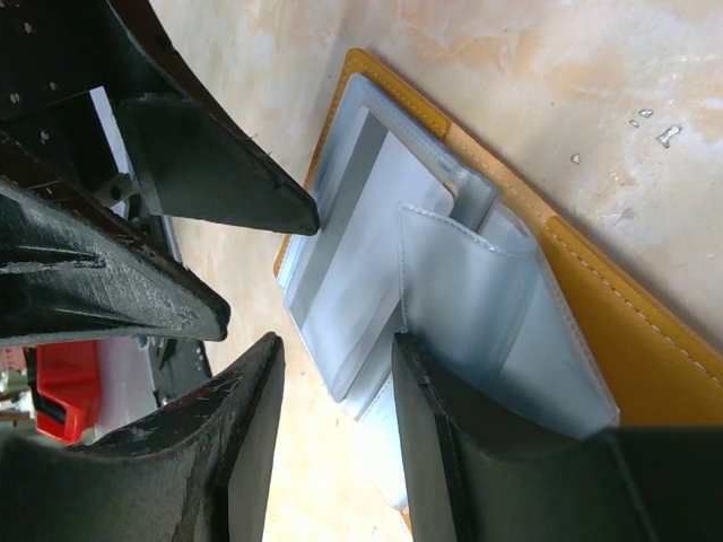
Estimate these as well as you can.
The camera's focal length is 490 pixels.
### From this vantage point, how far off is point (391, 403)? Answer in m. Format: JSON
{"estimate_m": 0.150}

### From this vantage point, how far off is point (604, 223)? Answer in m. Format: JSON
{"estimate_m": 0.103}

### From this vantage point, how far off is point (670, 94)? Answer in m. Format: JSON
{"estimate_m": 0.092}

### From this vantage point, how far off is point (290, 519)? Answer in m. Format: JSON
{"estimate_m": 0.227}

### From this vantage point, how far off is point (6, 368)? Answer in m. Format: JSON
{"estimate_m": 0.829}

